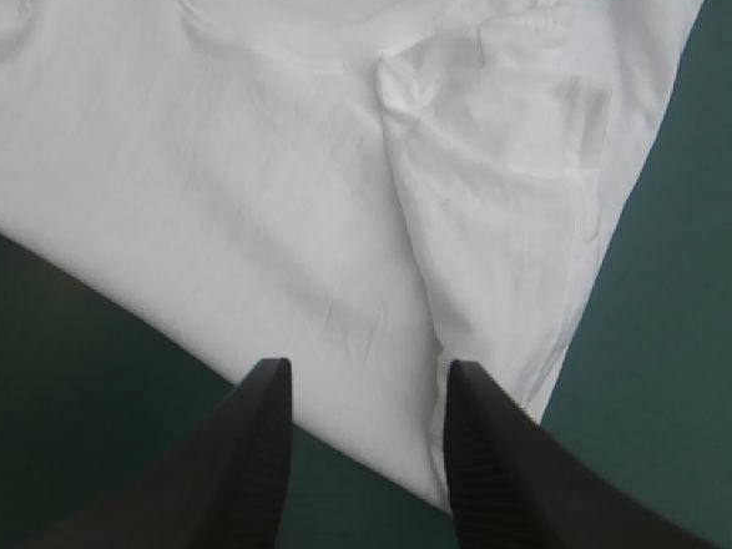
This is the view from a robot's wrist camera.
1. Between the point at (600,79) and the point at (500,523), which is nearer the lens? Tell me briefly.
Pretty sure it's the point at (500,523).
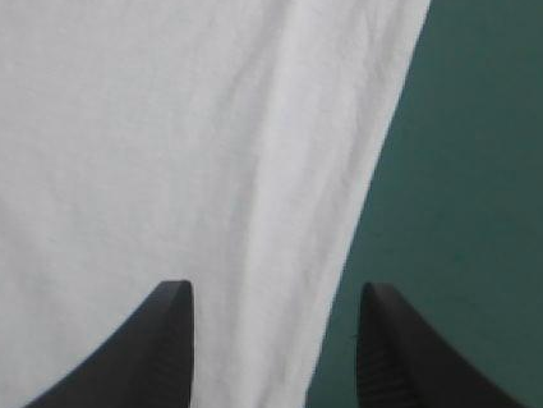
2. Between the point at (175,388) and the point at (325,53), which is nearer the lens? Tell me briefly.
Pretty sure it's the point at (175,388).
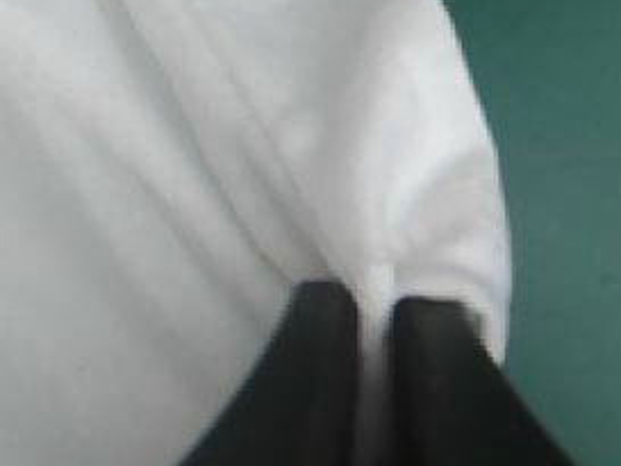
3. Between the point at (515,112) and the point at (224,430), which is nearer the lens? Tell me briefly.
Pretty sure it's the point at (224,430).
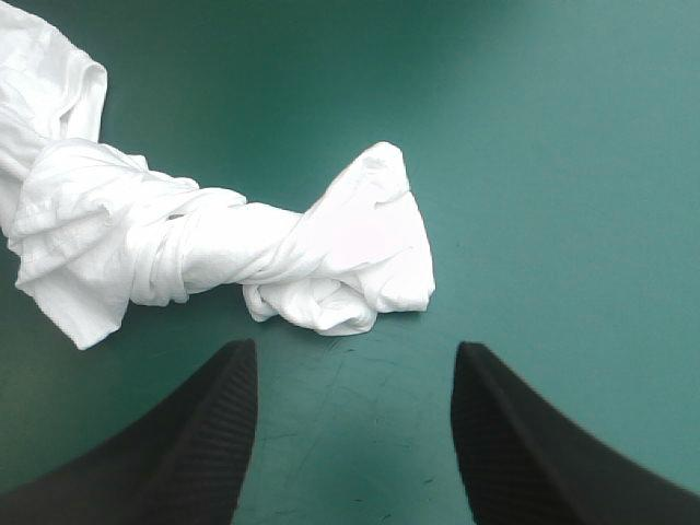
4. Between the point at (431,240) and the point at (466,44), which is nearer the lens? Tell me briefly.
Pretty sure it's the point at (431,240).
